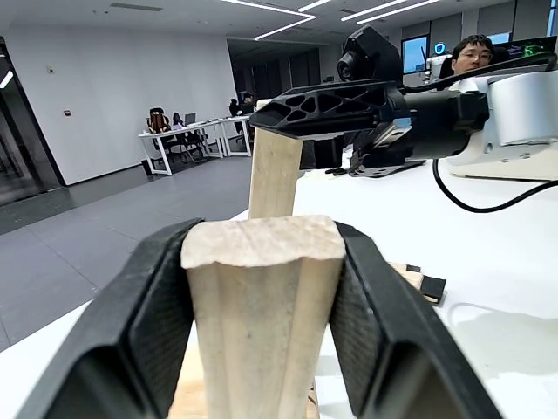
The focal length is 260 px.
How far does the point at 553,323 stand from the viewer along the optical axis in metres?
0.266

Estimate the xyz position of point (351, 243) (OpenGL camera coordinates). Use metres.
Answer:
(0.020, -0.006, -0.070)

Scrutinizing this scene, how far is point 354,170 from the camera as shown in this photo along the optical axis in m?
0.210

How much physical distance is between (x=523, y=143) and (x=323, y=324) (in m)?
0.219

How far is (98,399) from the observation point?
5.1cm

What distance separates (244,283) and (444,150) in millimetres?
204

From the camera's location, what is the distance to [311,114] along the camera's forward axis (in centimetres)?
16.4

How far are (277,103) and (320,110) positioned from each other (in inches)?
1.08

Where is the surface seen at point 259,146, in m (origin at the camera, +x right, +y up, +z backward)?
(-0.011, 0.049, -0.176)

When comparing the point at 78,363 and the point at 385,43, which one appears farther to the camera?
the point at 385,43

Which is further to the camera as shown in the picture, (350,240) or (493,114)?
(493,114)

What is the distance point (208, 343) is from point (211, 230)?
0.107 ft

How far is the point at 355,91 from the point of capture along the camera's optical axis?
0.170m

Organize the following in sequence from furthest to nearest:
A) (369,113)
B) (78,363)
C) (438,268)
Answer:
(438,268) > (369,113) > (78,363)

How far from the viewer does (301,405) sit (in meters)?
0.094

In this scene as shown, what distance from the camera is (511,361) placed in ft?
0.784

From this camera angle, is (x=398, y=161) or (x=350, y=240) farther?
(x=398, y=161)

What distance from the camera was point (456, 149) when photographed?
204mm

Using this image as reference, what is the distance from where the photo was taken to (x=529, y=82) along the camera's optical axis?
17.5 centimetres

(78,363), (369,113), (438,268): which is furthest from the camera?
(438,268)

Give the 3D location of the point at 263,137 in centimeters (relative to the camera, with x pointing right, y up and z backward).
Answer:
(-0.8, 5.5, -17.4)

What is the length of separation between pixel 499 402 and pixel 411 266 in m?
0.175

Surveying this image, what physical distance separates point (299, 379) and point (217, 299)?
4.1 cm
